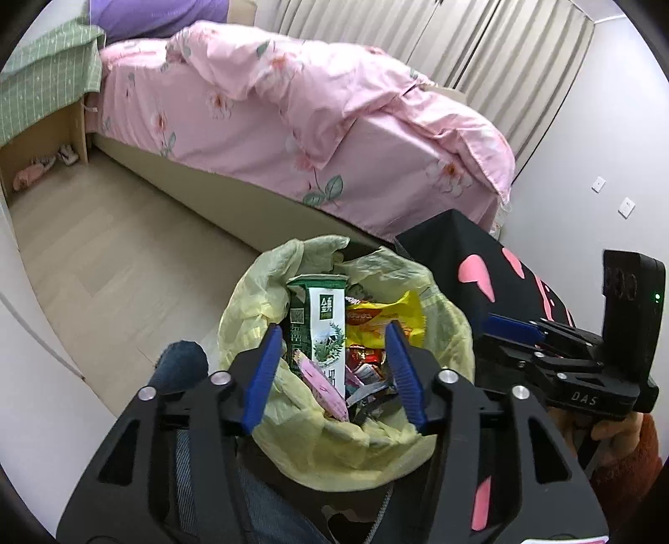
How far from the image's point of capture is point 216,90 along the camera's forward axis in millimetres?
521

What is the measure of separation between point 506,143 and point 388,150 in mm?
282

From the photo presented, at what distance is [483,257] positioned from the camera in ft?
1.160

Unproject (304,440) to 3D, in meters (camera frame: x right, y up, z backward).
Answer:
(-0.018, -0.118, -0.146)

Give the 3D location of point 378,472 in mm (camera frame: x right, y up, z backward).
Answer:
(38, -166, -156)

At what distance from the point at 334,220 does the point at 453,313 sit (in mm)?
445

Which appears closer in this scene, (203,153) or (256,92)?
(256,92)

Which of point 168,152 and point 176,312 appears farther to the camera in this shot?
point 168,152

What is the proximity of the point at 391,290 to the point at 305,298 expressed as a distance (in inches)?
4.18

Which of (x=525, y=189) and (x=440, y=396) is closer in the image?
(x=440, y=396)

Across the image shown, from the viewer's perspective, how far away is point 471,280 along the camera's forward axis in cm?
29.5

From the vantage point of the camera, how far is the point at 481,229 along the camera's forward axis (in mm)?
438

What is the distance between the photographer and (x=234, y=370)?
0.083 m

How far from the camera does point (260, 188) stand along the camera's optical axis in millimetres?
675

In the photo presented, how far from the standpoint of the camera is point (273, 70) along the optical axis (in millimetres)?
382

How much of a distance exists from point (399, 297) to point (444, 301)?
0.181ft

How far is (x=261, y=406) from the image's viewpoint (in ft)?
0.259

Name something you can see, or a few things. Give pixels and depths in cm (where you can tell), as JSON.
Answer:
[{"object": "pink floral duvet", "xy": [293, 109], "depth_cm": 43.0}, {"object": "green-and-white carton", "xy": [320, 331], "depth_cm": 25.2}, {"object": "yellow wrapper", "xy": [387, 317]}, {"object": "pale yellow bag", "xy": [443, 318], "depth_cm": 26.6}, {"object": "pink wrapper", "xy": [322, 387], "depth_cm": 21.5}]
